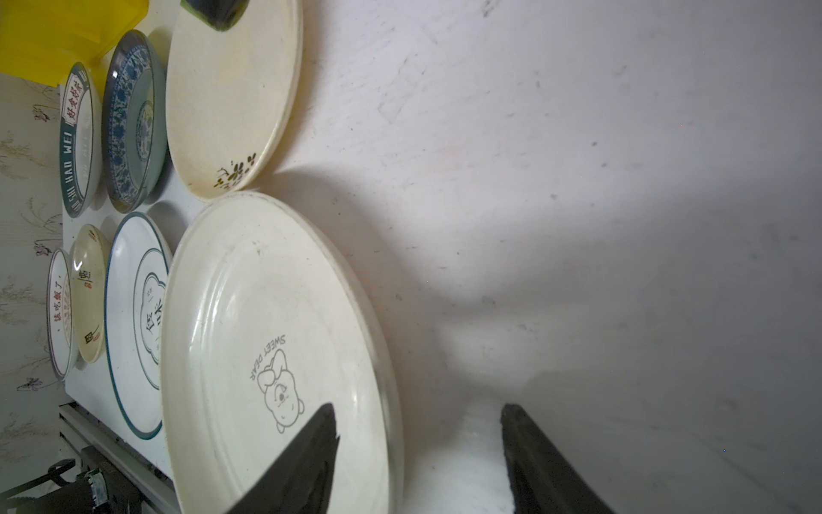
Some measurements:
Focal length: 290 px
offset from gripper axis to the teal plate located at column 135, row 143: left by 11 in, up by 2 in
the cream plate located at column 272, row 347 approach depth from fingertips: 3 in
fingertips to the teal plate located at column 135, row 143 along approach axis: 10 in
